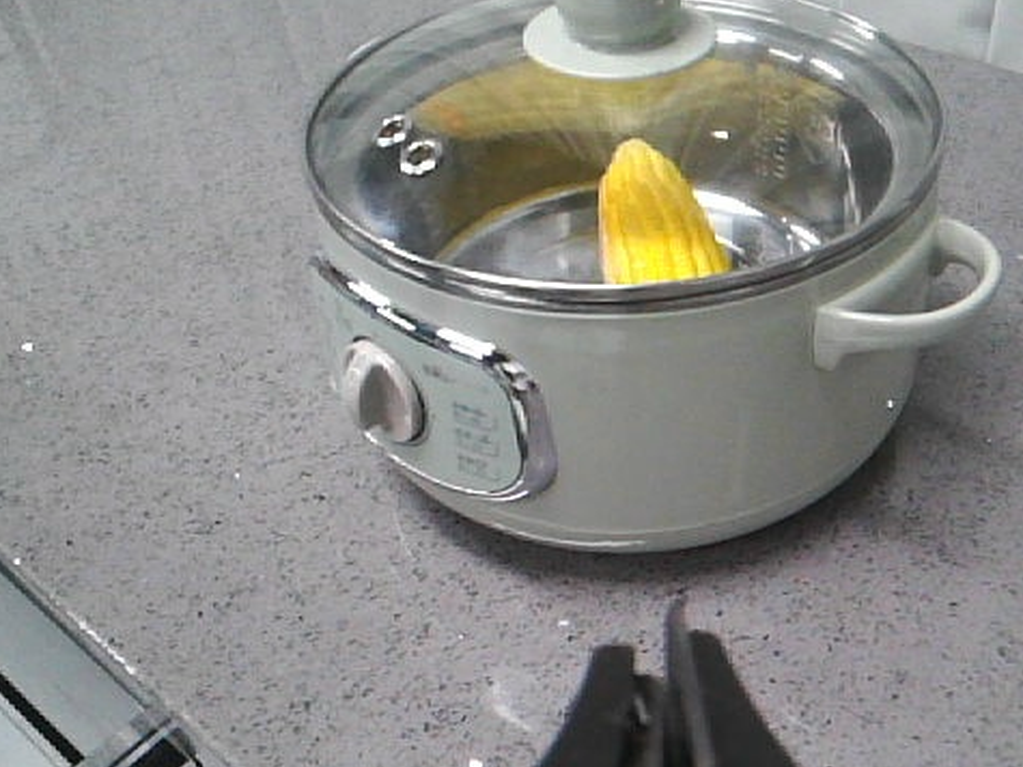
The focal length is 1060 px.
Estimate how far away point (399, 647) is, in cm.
39.7
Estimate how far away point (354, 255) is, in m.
0.358
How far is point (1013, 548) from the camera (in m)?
0.422
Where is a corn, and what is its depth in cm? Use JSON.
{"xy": [653, 225], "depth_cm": 42.6}
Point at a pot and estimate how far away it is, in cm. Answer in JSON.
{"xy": [567, 408], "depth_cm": 34.5}
